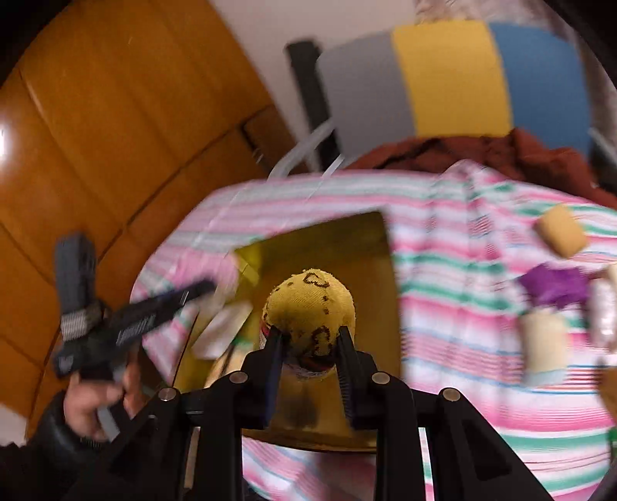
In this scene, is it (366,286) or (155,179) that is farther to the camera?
(155,179)

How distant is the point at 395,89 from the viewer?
0.655 meters

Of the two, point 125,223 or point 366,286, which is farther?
point 125,223

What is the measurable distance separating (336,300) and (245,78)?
1.488m

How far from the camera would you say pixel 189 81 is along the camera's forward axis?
2.545 feet

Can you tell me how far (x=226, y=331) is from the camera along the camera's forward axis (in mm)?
297

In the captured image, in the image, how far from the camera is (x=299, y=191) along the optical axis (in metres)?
0.540

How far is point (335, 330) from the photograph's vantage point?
118mm

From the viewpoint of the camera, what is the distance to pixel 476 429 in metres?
0.049

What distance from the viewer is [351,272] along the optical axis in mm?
316

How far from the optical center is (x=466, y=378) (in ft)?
0.557

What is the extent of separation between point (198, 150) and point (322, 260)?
3.176 ft

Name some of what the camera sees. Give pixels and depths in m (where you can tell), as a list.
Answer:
- purple cloth (555, 285)
- sponge (561, 231)
- cream roll (544, 347)
- yellow sock ball (309, 312): 0.118 m

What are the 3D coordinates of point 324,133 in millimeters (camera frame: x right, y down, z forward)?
(71, -575, 884)

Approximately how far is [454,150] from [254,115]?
43.78 inches

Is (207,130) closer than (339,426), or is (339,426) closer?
(339,426)

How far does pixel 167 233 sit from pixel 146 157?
0.357m

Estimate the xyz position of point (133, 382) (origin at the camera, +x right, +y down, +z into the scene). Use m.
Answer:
(-0.154, 0.099, 0.151)
